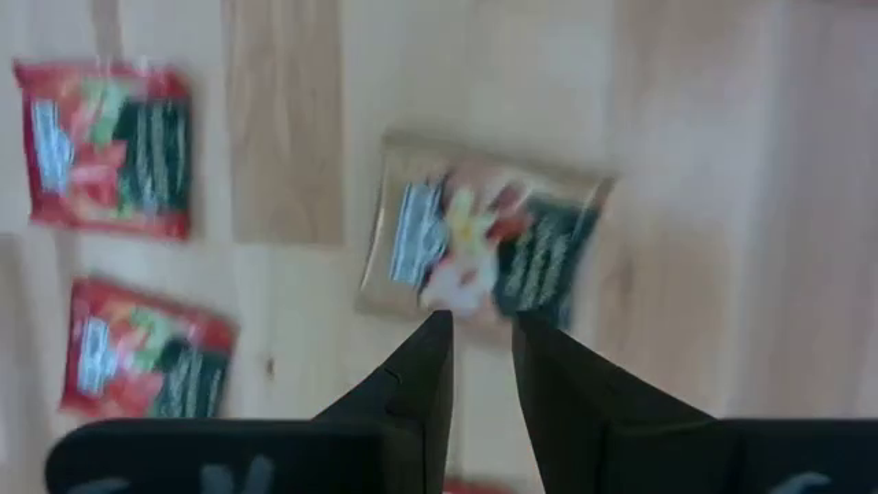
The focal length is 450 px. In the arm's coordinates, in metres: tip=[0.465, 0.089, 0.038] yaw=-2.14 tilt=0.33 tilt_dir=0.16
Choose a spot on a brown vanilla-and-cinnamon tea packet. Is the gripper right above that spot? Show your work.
Brown vanilla-and-cinnamon tea packet: at (486, 221)
Spot straight below the gripper: (501, 291)
Gap right in the picture ≈ -0.005 m
Gap up in the picture ≈ 0.023 m
Picture right, in the arm's axes = (cos(yaw), sin(yaw)) = (cos(-2.14), sin(-2.14)) = (-0.539, -0.842)
Picture up, in the arm's axes = (-sin(yaw), cos(yaw)) = (0.842, -0.539)
Move = gap right × picture right + gap up × picture up = -0.005 × (-0.539, -0.842) + 0.023 × (0.842, -0.539) = (0.022, -0.008) m
Goal = tip + move = (0.465, 0.089) + (0.022, -0.008) = (0.487, 0.081) m
Distance to move = √(0.022² + (-0.008)²) = 0.023 m
Lined up (within 0.02 m)? 0.023 ≥ 0.02, so no
